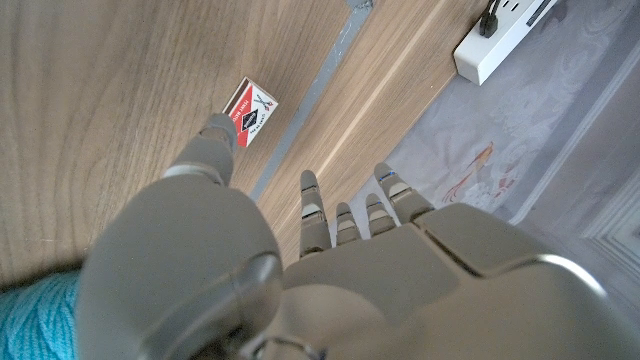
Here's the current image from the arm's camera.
Given the matchbox at (252, 108) and the white power strip at (505, 30), return the one closer to the camera.
matchbox

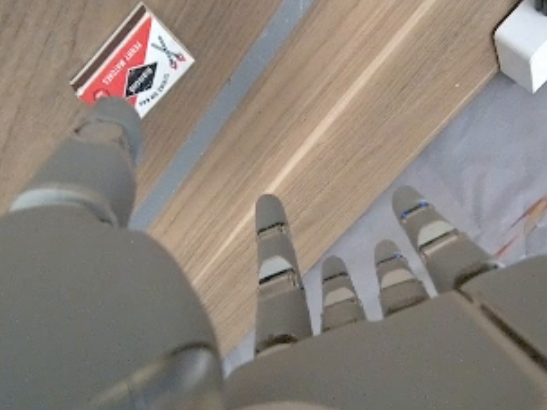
Given the point at (150, 178) and the box at (134, 62), return the one closer to the camera.
box at (134, 62)

